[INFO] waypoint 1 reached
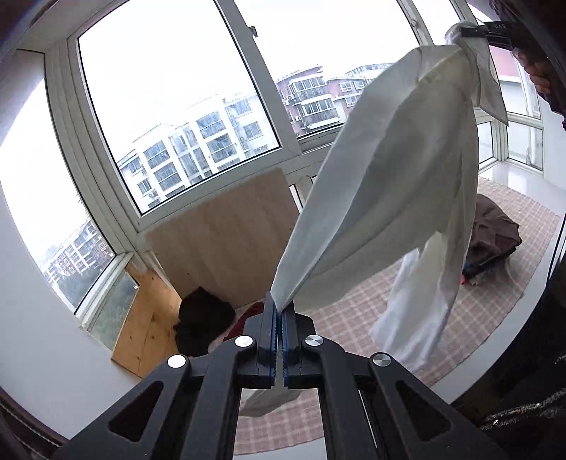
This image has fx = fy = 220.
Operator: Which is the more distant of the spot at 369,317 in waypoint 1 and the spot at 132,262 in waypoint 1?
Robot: The spot at 132,262 in waypoint 1
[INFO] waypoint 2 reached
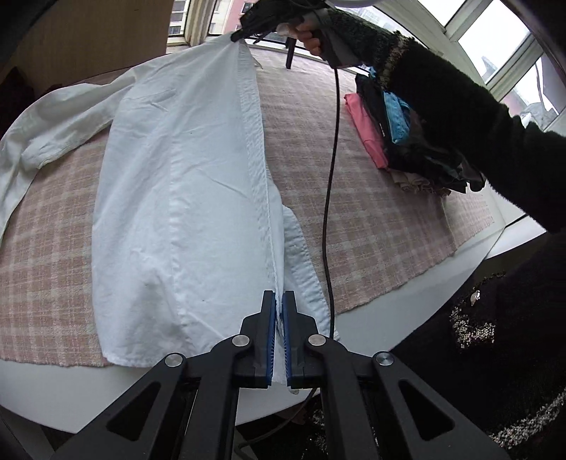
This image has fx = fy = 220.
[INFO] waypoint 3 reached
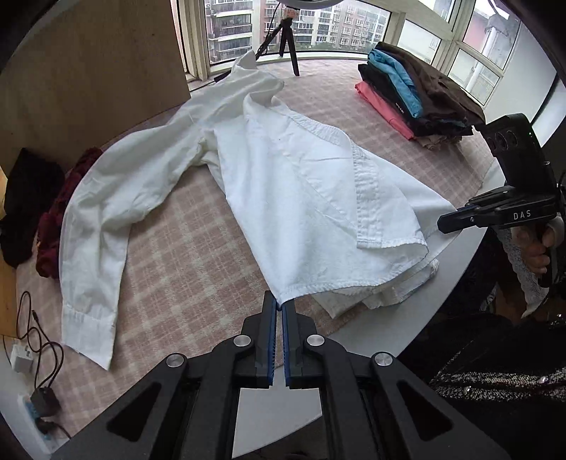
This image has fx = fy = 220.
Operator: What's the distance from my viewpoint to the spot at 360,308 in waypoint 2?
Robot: 22.2 centimeters
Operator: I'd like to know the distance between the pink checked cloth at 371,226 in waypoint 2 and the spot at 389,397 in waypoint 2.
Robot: 25.3 centimeters
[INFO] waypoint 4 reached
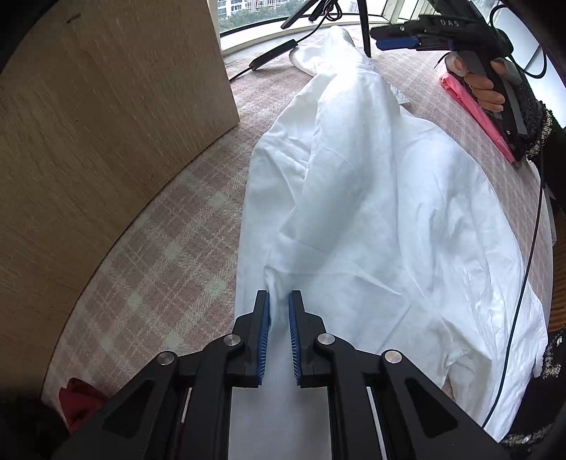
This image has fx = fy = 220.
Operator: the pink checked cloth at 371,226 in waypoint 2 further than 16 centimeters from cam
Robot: Yes
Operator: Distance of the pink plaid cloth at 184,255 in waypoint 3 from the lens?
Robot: 24.6 centimeters
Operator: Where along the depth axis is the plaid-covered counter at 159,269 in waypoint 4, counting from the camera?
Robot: 13.8 centimeters
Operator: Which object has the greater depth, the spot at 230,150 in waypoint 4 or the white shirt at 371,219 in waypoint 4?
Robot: The spot at 230,150 in waypoint 4
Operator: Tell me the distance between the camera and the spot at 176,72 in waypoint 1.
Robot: 52.6 centimeters
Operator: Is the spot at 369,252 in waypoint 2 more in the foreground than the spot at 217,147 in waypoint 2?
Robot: No
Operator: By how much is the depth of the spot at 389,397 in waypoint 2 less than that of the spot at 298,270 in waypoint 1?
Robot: 5.5 centimeters
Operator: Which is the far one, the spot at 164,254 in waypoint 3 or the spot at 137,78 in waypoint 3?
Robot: The spot at 137,78 in waypoint 3
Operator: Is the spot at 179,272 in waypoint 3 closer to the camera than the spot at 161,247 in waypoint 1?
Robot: Yes
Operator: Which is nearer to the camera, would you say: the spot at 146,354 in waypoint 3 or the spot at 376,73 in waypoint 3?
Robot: The spot at 146,354 in waypoint 3
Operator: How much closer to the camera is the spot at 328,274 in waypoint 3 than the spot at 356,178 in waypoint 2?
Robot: 15.8 centimeters
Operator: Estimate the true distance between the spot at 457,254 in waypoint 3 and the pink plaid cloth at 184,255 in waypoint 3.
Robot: 41.6 centimeters
